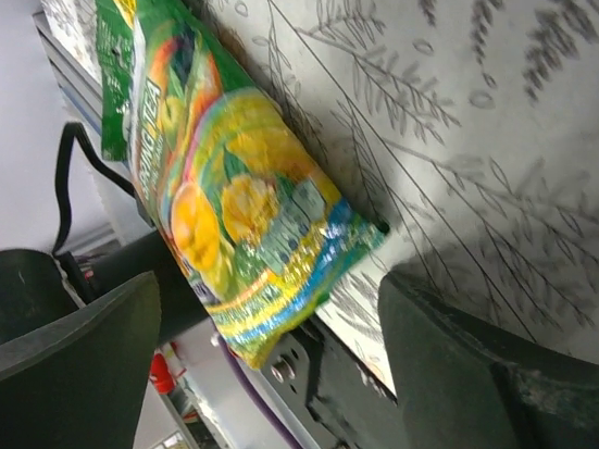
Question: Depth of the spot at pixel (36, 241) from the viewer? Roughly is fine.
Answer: roughly 22 inches

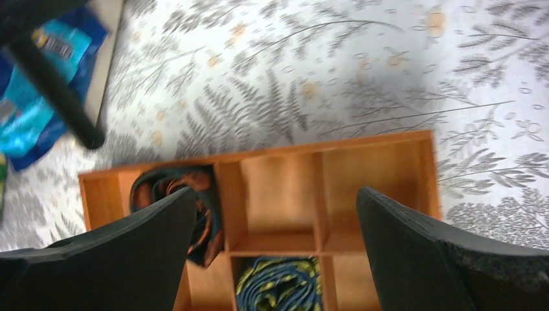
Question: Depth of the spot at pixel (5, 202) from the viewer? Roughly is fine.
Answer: roughly 17 inches

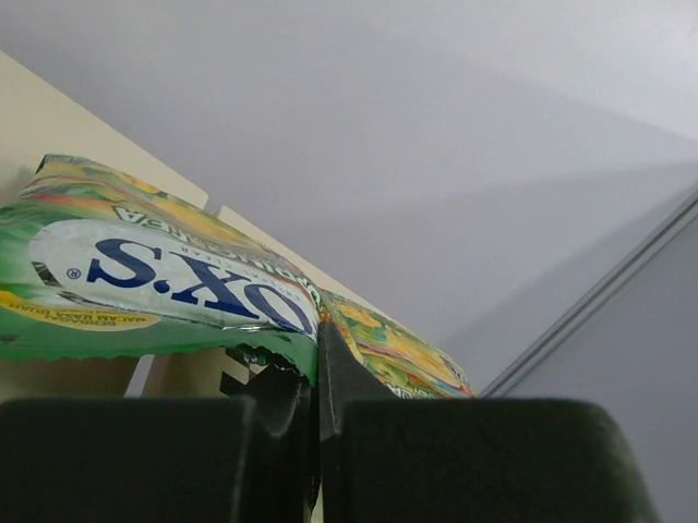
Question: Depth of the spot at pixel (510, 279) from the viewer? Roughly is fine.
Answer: roughly 30 inches

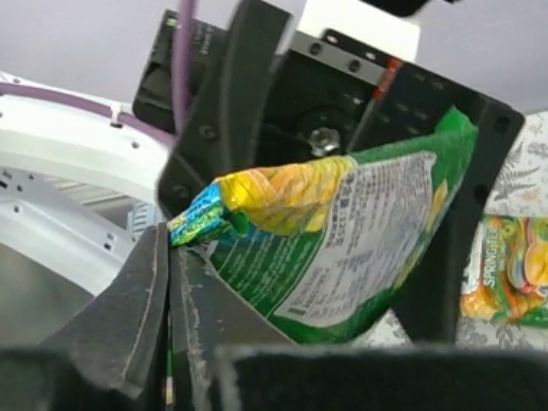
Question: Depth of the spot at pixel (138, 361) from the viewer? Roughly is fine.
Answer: roughly 3 inches

